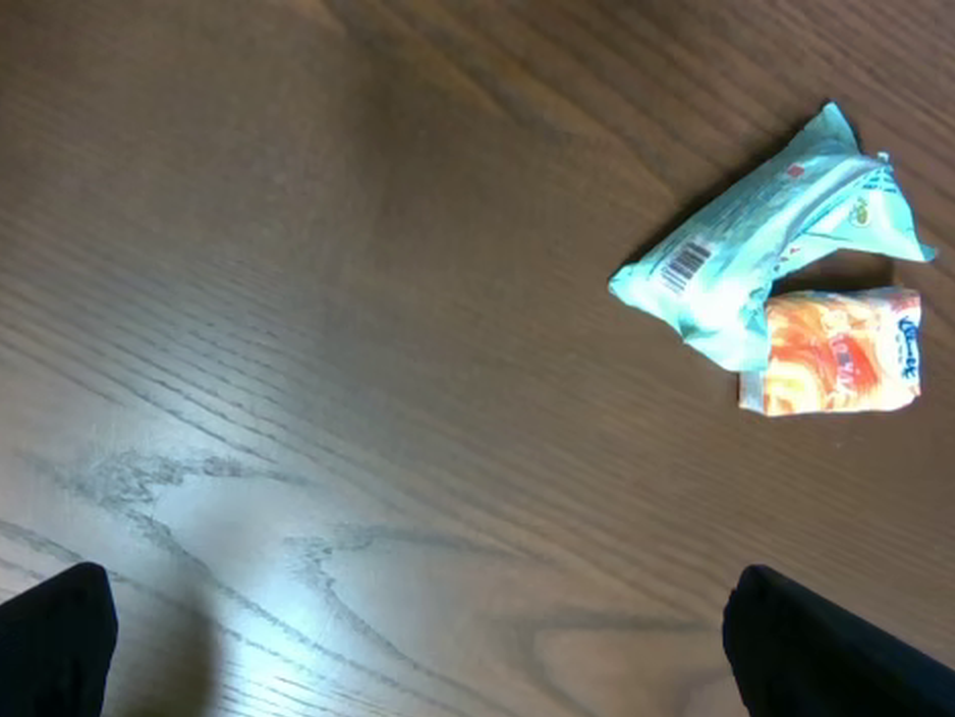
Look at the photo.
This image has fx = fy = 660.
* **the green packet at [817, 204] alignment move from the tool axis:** 16 centimeters right / 2 centimeters up
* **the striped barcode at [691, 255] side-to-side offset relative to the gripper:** 12 centimeters right
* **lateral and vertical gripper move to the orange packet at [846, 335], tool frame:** 19 centimeters right / 4 centimeters down
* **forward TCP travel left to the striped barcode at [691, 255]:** 20 centimeters
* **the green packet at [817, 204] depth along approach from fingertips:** 19 centimeters
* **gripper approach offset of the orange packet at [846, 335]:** 20 centimeters
